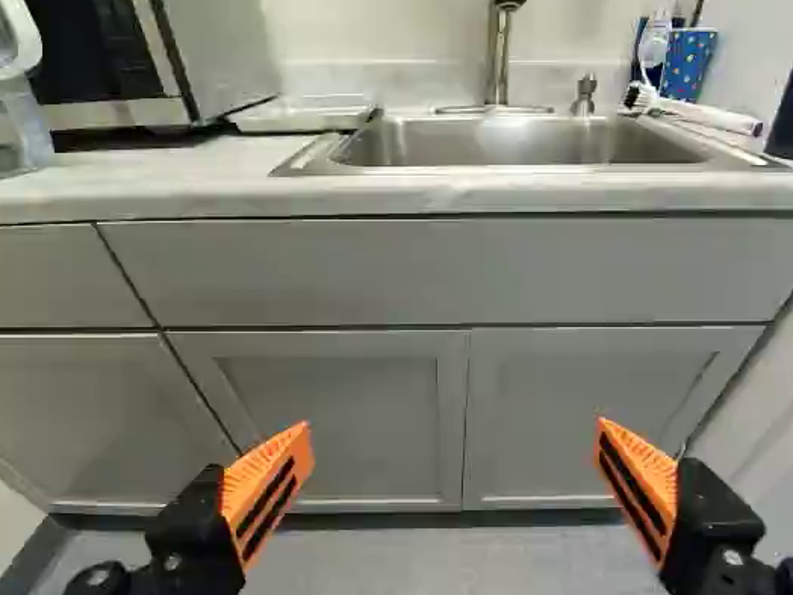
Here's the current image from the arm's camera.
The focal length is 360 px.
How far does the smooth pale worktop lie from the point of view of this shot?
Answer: 0.409 metres
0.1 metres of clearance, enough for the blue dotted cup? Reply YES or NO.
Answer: YES
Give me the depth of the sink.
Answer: 0.787 metres
